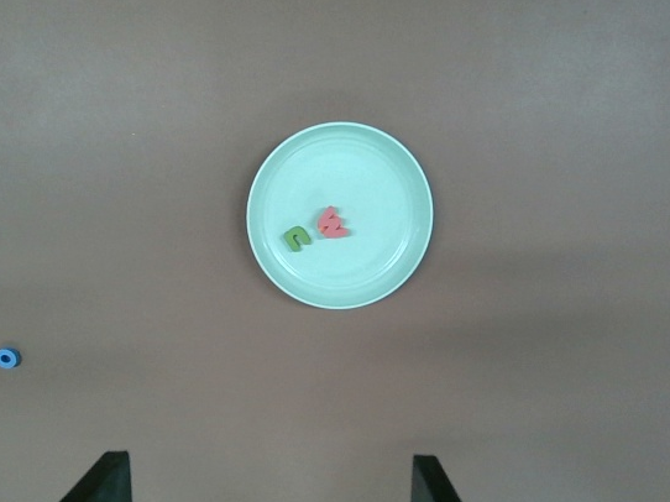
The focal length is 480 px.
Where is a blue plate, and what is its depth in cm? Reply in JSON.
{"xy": [346, 166], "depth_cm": 51.2}
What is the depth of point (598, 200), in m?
0.529
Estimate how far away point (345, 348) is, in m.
0.575
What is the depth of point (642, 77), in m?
0.495
